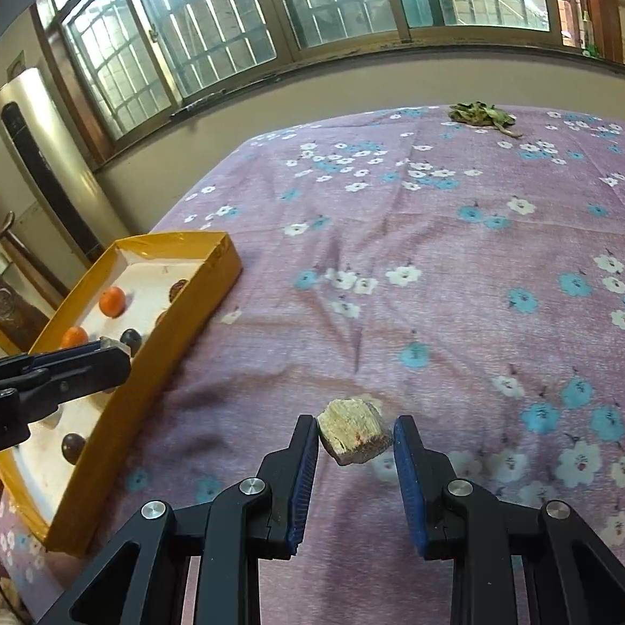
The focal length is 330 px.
Q1. the depth at the box (centimeters)?
A1. Approximately 23.8 cm.

Q2. Could you tell me the width of the pale tan chunk (centimeters)?
A2. Approximately 2.4 cm.

Q3. Quick check: how far is the pale tan chunk near [354, 432] from the box near [182, 314] (centimeters)?
A3. Approximately 19.3 cm.

